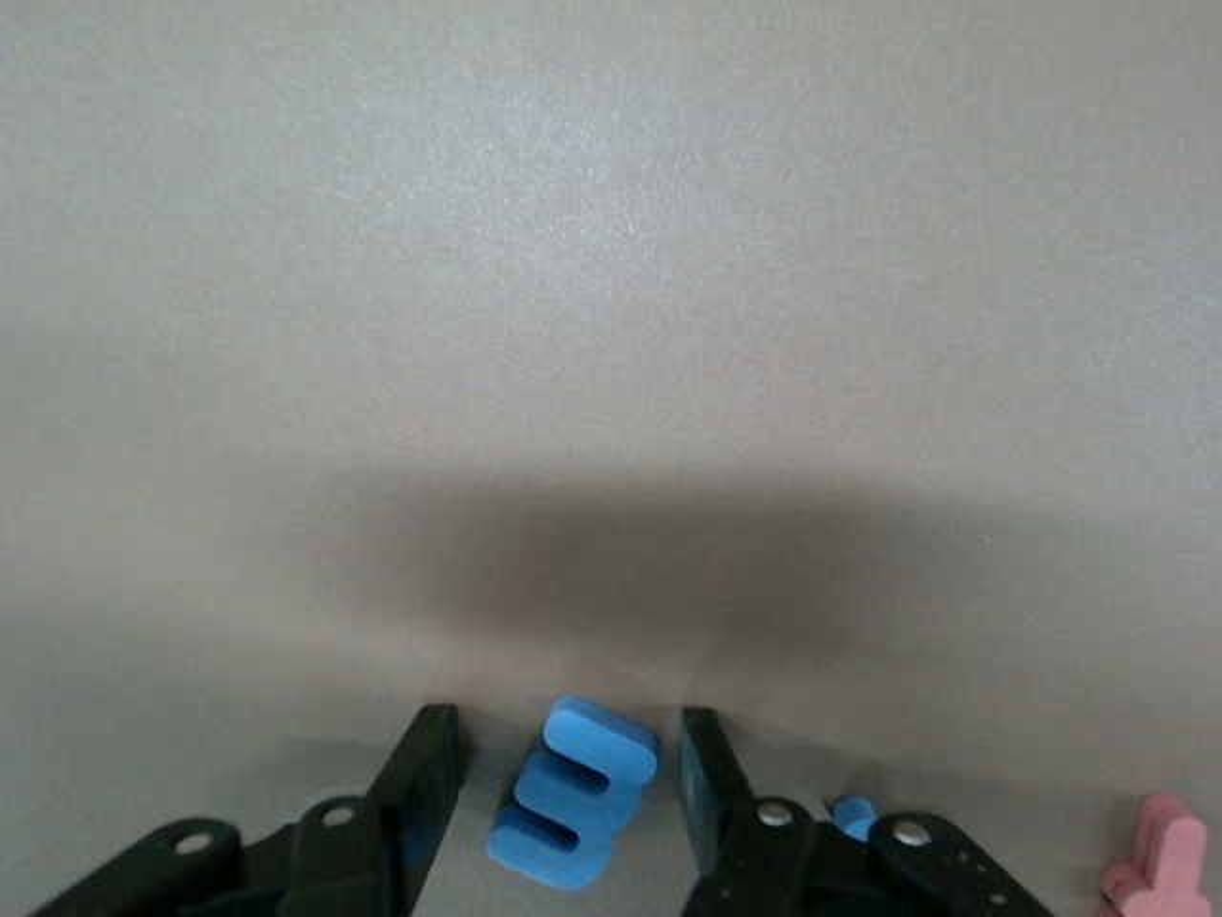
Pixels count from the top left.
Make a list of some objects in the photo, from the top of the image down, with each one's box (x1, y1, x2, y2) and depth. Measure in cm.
blue foam letter: [487, 695, 659, 890], 14.7 cm
pink foam piece: [1100, 795, 1212, 917], 14.8 cm

